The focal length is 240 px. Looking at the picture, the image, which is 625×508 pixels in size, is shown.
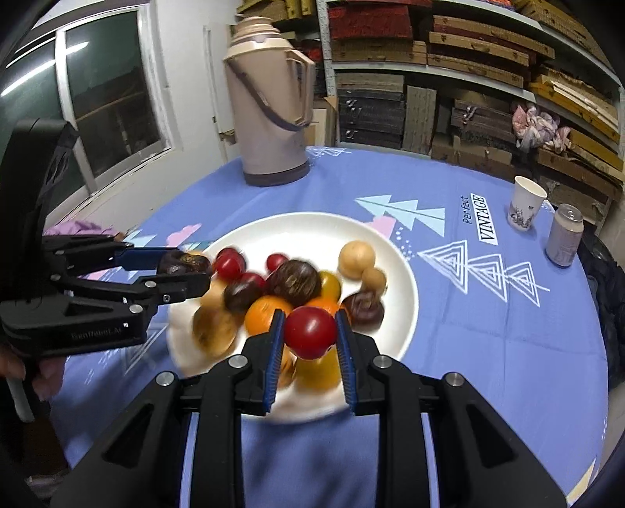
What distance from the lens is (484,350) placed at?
182 mm

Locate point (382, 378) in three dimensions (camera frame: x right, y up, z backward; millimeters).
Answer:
(24, -40, -70)

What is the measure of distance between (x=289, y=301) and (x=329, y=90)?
4.599 feet

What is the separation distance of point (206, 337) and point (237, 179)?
448 millimetres

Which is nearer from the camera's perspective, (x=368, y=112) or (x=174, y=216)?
(x=174, y=216)

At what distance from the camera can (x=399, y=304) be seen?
0.216 metres

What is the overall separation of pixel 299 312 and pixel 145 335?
78 mm

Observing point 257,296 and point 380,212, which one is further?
point 380,212

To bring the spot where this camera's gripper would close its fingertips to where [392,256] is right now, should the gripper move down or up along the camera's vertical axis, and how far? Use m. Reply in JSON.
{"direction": "up", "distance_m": 0.037}

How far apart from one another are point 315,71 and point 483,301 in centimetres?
47.5

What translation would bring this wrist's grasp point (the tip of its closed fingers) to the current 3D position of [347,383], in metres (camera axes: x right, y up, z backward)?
(0.013, -0.009, 0.052)

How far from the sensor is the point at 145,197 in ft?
3.612

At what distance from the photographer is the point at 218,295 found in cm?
23.0

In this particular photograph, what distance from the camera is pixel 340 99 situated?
3.846 ft

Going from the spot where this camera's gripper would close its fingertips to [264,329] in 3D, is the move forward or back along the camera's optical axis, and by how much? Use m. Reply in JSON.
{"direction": "forward", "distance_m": 0.061}

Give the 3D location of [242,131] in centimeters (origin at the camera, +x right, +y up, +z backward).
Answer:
(-13.6, 26.1, -43.6)

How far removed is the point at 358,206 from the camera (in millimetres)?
396

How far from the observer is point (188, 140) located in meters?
1.214

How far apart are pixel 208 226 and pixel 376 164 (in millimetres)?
395

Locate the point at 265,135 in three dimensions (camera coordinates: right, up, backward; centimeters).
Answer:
(-8.4, 24.1, -42.6)

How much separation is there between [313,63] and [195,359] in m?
0.500

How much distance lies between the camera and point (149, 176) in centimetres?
108.6

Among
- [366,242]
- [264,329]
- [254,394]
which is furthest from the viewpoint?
[366,242]

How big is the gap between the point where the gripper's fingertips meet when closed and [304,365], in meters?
0.059

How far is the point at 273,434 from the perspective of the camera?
0.515 feet

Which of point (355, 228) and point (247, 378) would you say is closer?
point (247, 378)

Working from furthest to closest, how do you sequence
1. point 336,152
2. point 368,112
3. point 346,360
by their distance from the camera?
point 368,112, point 336,152, point 346,360
